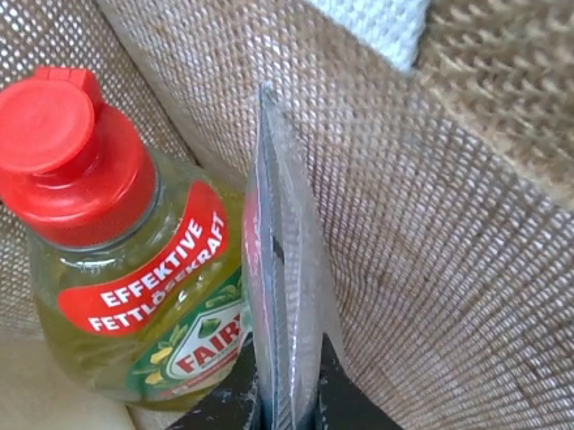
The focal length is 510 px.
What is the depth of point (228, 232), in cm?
13.5
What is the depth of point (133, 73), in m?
0.14
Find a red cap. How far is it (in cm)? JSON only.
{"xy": [72, 163], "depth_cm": 9.1}
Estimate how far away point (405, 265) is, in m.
0.11
